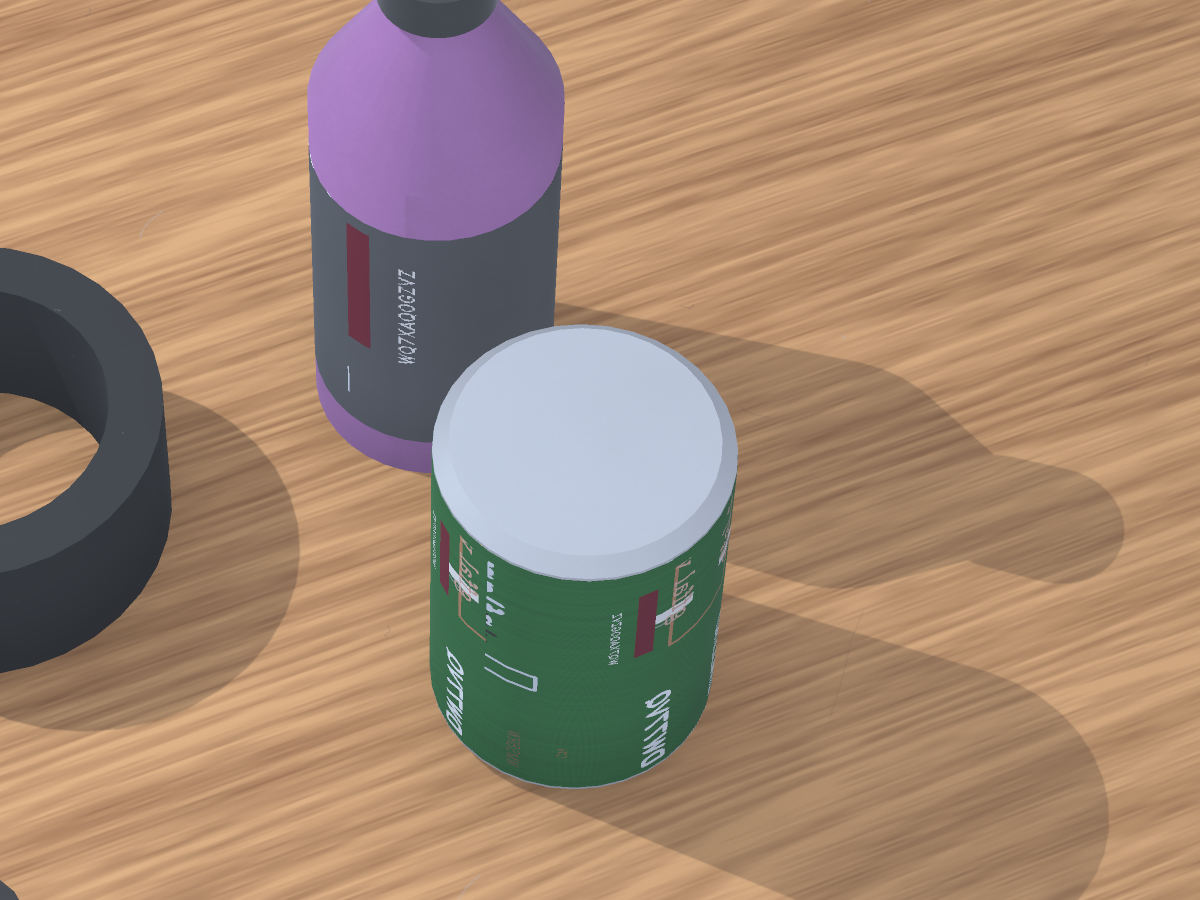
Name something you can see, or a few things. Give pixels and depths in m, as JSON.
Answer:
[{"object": "can", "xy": [578, 553], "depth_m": 0.976}]

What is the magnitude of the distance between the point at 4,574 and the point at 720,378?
8.45 inches

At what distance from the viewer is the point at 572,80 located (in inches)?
47.08

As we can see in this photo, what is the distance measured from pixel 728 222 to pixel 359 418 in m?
0.131

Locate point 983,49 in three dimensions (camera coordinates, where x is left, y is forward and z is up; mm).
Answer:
(-112, 1208, 117)

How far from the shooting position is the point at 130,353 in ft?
3.536

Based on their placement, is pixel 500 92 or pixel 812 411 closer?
pixel 500 92

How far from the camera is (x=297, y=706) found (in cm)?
107.6

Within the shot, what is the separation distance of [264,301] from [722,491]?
207 mm

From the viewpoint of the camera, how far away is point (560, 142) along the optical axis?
1.038 m

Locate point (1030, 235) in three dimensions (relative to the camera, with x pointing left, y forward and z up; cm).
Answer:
(-12.2, 117.1, 6.1)

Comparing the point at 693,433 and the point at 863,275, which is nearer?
the point at 693,433

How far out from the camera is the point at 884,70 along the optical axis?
1202 millimetres

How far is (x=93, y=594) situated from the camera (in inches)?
42.11

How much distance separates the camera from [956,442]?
113.1 centimetres

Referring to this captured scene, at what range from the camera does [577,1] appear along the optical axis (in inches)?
47.73

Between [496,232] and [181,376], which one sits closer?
[496,232]

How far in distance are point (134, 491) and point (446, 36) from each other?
5.96 inches
